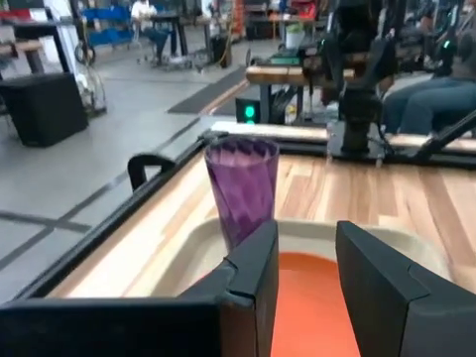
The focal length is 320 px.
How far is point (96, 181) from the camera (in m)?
2.279
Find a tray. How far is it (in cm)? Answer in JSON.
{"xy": [306, 237], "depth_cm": 48.1}
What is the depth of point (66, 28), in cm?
359.0
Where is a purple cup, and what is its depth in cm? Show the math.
Pixel: (236, 192)
Opposite edges: (215, 196), (275, 182)
Span in the image = √((275 - 215)² + (196 - 182)²) = 62 px
Actual span ≈ 7.5 cm
Depth = focal length × actual span / span in the image = 320 × 7.5 / 62 = 38.7 cm
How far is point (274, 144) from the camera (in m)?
0.390
